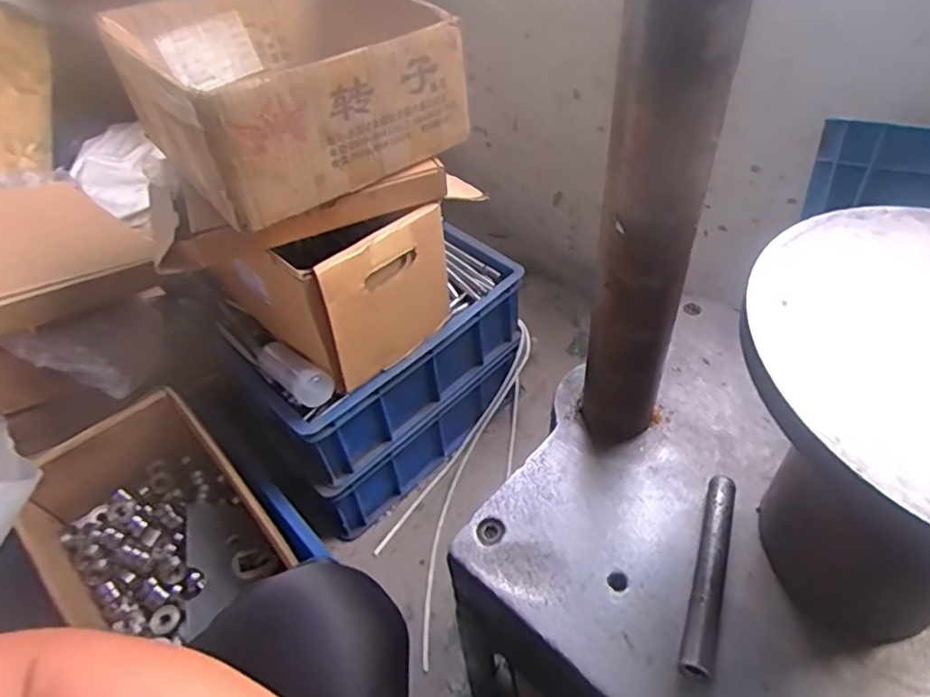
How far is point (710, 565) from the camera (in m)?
0.415
